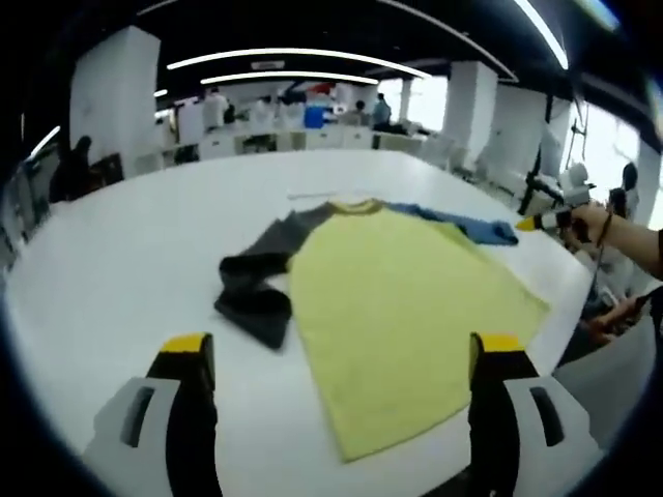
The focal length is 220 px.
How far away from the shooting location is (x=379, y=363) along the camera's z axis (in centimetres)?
19.1

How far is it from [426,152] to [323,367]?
2.621 m

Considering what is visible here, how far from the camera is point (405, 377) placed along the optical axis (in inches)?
7.00

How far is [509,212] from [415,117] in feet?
18.021

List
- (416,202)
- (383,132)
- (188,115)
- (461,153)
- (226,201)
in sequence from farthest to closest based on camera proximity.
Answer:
1. (461,153)
2. (383,132)
3. (188,115)
4. (416,202)
5. (226,201)

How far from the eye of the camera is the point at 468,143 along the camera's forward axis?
10.878 feet

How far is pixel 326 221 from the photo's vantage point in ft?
1.366

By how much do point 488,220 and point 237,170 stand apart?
833mm

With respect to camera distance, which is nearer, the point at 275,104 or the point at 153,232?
the point at 153,232

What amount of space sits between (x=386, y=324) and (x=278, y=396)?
0.459 feet

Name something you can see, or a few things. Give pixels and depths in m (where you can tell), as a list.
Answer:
- white table (114, 249)
- blue sleeve (471, 223): 0.476 m
- dark grey sleeve (259, 285): 0.251 m

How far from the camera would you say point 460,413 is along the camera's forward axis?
13.8cm

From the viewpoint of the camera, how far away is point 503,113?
302.9 cm

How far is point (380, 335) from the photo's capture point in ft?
0.721

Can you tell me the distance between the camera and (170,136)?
161.1cm

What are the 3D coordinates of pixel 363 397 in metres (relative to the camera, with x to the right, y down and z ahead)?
(0.021, 0.138, 0.161)

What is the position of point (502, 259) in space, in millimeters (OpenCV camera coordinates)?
(332, 33, 356)

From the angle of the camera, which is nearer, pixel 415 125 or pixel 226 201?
pixel 226 201
